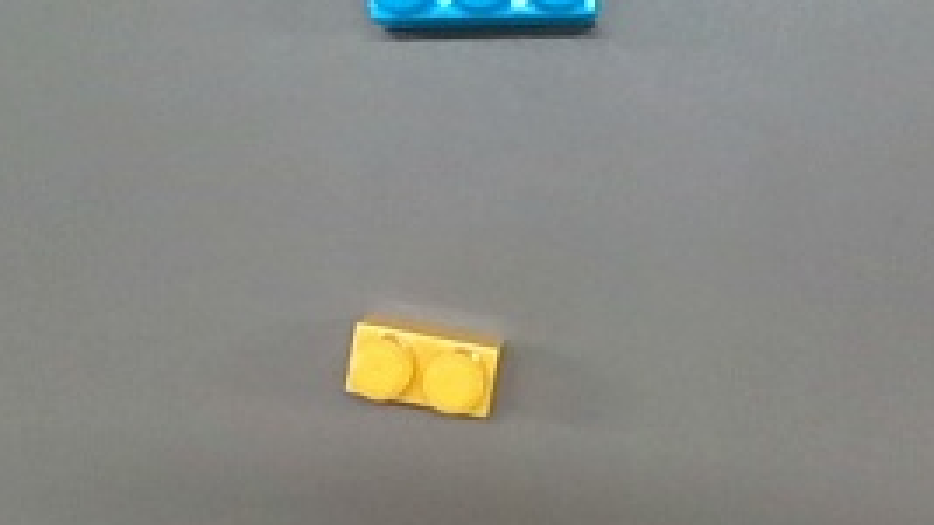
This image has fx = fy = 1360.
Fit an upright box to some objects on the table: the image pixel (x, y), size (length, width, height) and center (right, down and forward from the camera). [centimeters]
- yellow toy brick: [449, 372]; [6.2, 3.2, 4.7]; [-1.7, 4.4, 59.9] cm

